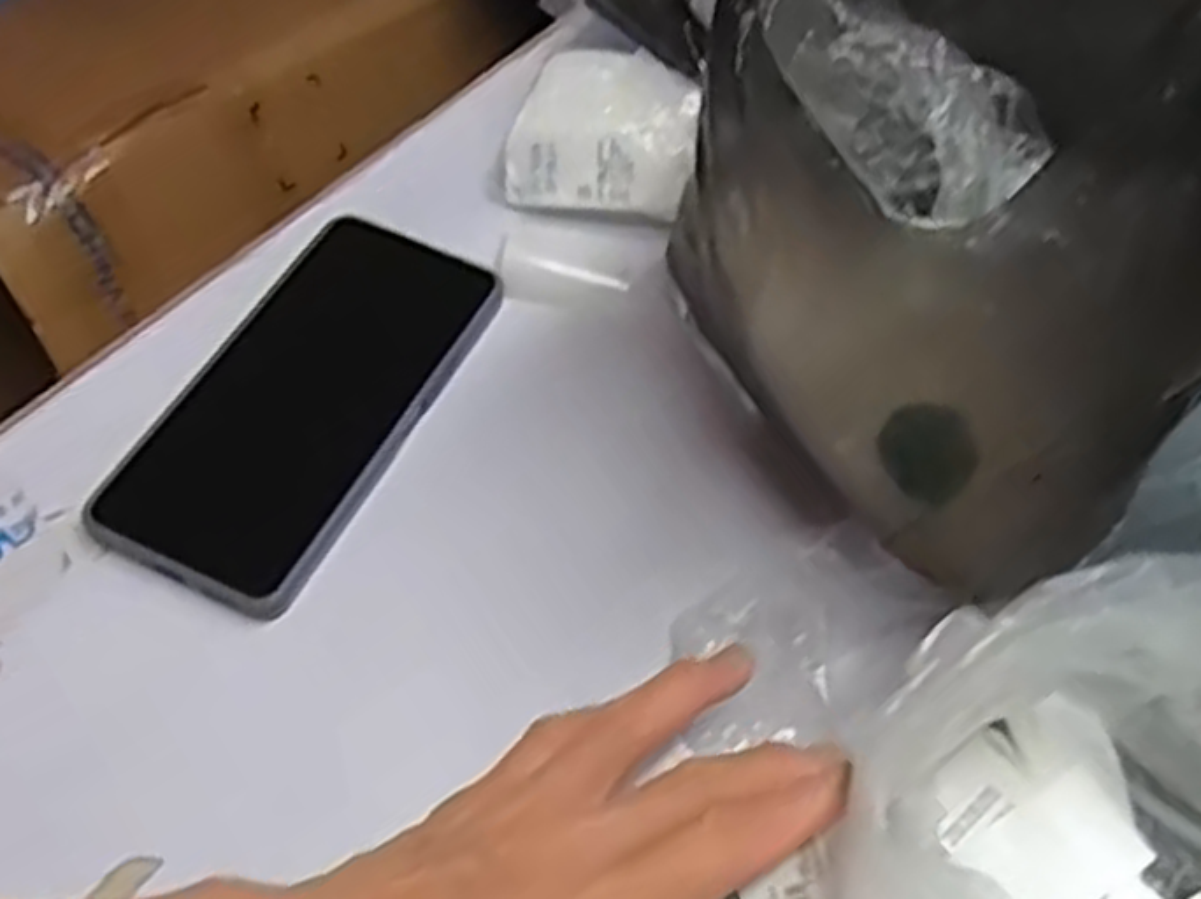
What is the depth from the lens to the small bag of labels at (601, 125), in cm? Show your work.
Opposite edges: (505, 142), (696, 142)
True size across the line of sight ≈ 8.0 cm
Apparent size = 696 − 505 = 191 px
Focal length ≈ 1230 px
Depth = focal length × true size / apparent size = 1230 × 8.0 / 191 = 51.5 cm
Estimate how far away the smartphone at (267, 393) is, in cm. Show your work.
Opposite edges: (412, 239), (171, 577)
True size across the line of sight ≈ 14.9 cm
Apparent size = √((412 − 171)² + (577 − 239)²) = 415 px
Depth = focal length × true size / apparent size = 1230 × 14.9 / 415 = 44.2 cm
